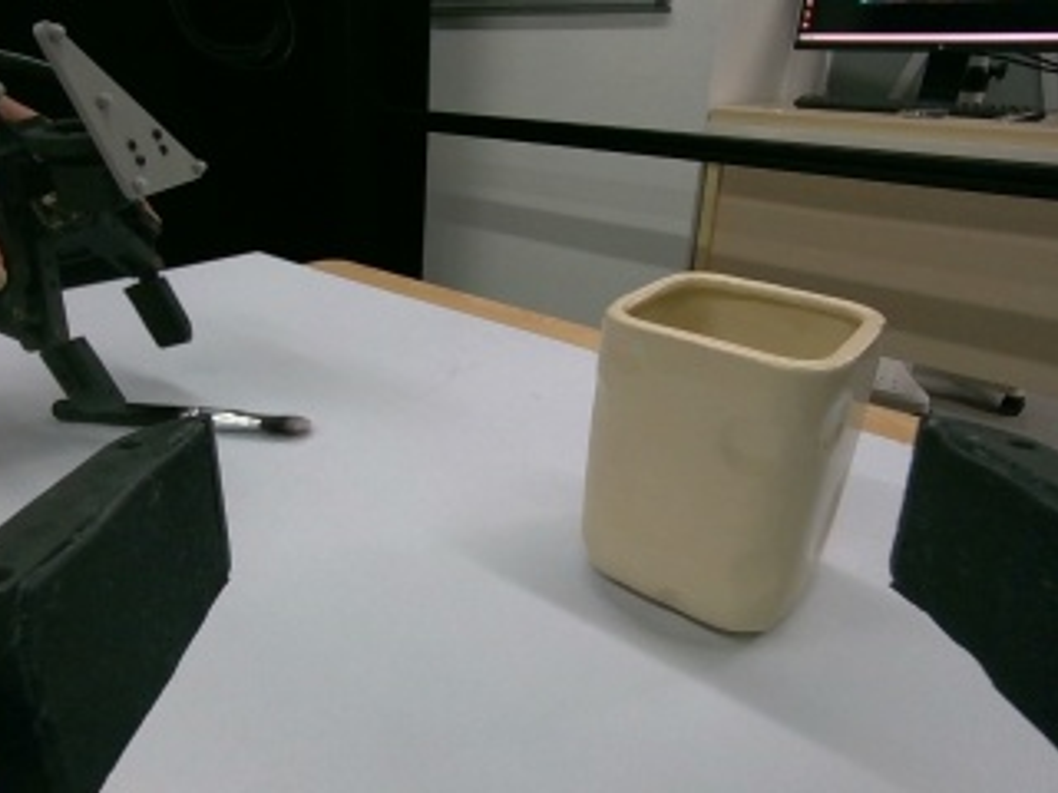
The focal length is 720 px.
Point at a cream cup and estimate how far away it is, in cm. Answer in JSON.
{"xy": [719, 447], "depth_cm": 22.3}
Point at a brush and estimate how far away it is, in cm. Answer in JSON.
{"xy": [233, 424], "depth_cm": 38.3}
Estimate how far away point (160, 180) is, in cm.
34.6
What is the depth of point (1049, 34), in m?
1.35
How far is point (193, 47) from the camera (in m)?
1.37
